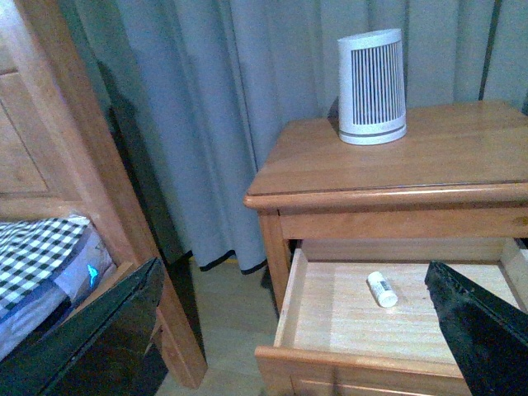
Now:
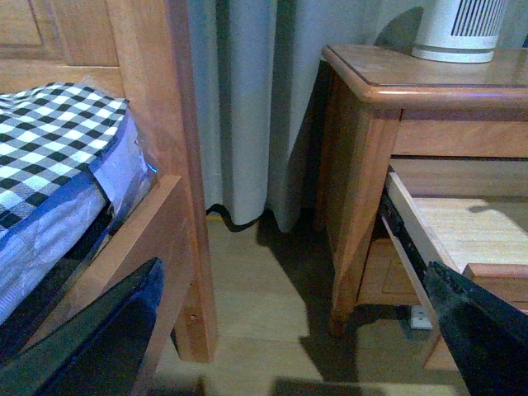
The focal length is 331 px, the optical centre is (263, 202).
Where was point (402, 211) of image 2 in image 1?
hidden
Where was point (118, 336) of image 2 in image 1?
on the gripper
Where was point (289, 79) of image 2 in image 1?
hidden
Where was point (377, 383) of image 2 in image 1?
out of view
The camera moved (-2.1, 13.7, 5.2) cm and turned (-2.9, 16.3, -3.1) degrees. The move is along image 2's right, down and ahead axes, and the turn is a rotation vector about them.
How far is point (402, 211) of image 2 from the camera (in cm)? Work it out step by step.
In image 1: hidden, so can't triangulate
Depth by eye: about 38.9 cm
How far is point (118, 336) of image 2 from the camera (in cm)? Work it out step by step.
In image 1: it moves with the camera, so can't triangulate
Depth by eye: about 7.7 cm
